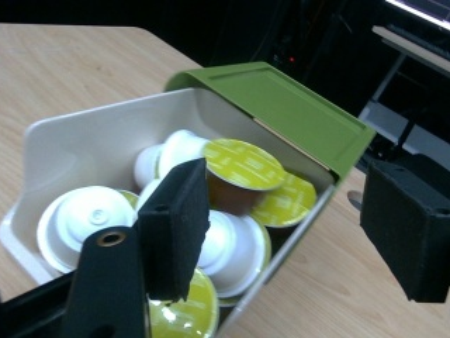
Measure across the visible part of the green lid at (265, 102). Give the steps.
Physical span: about 13.9 cm
Opposite edges: (203, 69), (362, 153)
Span in the image = sqrt((362 - 203)^2 + (153 - 69)^2) = 180 px
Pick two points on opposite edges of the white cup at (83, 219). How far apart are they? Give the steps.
Physical span: about 5.2 cm
Opposite edges: (41, 252), (119, 193)
Span in the image = sqrt((119 - 41)^2 + (252 - 193)^2) = 98 px
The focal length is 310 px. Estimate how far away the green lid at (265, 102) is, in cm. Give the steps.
Distance = focal length * physical span / span in the image = 310 * 13.9 / 180 = 23.9 cm
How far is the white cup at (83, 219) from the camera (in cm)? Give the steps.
Distance = focal length * physical span / span in the image = 310 * 5.2 / 98 = 16.4 cm
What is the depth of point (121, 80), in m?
0.43
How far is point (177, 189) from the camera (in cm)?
8.1
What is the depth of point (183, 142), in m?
0.21
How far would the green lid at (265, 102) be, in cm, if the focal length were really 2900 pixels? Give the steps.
Distance = focal length * physical span / span in the image = 2900 * 13.9 / 180 = 223.9 cm
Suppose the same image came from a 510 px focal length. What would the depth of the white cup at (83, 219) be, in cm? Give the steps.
Distance = focal length * physical span / span in the image = 510 * 5.2 / 98 = 27.1 cm
